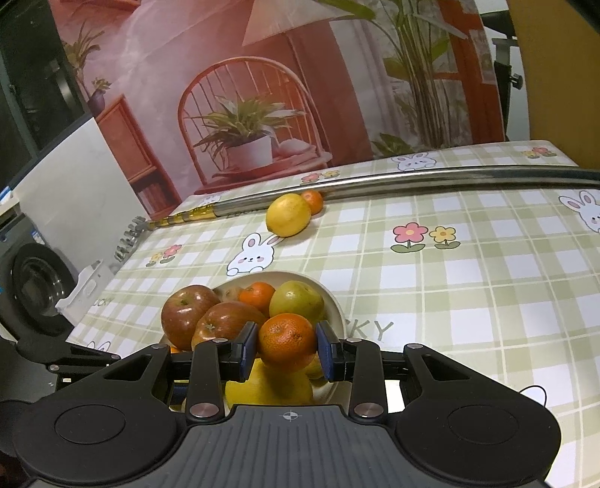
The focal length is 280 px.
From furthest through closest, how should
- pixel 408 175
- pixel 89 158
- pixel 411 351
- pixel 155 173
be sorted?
pixel 89 158, pixel 155 173, pixel 408 175, pixel 411 351

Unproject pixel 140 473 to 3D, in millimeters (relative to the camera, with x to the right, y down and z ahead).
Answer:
(-26, 37, 34)

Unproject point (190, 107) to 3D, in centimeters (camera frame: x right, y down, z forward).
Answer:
(-28.8, -45.8, 70.3)

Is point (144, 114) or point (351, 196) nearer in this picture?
point (351, 196)

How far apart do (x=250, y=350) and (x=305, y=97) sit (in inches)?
27.49

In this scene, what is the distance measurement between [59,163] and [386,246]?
1.613 metres

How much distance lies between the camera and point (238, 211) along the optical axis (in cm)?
51.4

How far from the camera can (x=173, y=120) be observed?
0.738m

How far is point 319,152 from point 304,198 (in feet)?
1.294

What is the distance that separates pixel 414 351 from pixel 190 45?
85.2 centimetres

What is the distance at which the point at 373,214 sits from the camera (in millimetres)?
362

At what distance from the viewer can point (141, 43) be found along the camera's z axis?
1.852 feet

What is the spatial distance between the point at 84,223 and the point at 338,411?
167.3cm

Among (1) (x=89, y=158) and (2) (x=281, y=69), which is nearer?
(2) (x=281, y=69)

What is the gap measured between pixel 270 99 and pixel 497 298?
2.278ft

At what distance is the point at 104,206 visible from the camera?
1257mm

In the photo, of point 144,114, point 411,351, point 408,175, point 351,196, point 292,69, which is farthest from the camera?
point 144,114

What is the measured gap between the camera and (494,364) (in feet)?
0.512

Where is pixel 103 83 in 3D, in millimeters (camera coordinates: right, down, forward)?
(-634, -618, 660)

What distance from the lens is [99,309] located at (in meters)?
0.449

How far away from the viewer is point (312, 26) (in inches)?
19.47

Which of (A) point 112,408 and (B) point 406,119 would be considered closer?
(A) point 112,408

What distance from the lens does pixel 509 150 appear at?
36.4cm
